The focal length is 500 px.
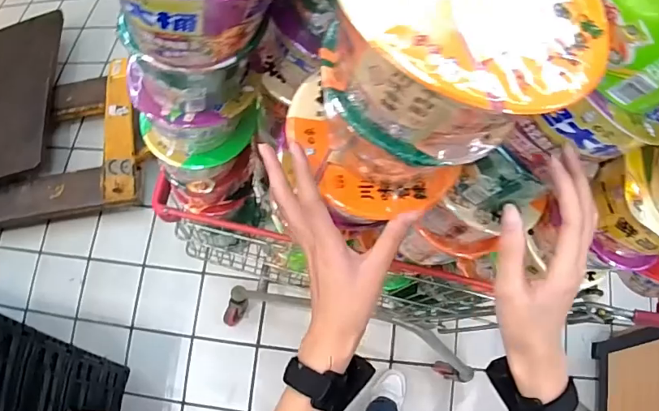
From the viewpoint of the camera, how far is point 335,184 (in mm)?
398

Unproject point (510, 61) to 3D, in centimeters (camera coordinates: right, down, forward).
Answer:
(8.1, -6.9, 21.3)

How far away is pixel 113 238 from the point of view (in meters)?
1.59

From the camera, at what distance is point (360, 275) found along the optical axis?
386 mm

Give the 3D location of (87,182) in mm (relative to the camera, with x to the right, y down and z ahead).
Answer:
(-824, -106, 1569)

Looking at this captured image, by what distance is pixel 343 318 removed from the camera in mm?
389

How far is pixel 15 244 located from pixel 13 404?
38.19 inches

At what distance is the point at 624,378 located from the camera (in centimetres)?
134.6

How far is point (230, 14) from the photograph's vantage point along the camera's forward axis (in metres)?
0.33

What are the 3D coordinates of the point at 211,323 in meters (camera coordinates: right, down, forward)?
(-0.359, 0.349, 1.452)

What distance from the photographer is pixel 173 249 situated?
160.6 centimetres

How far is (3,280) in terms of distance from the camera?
1512 mm

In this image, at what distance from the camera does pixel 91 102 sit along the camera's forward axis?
67.63 inches
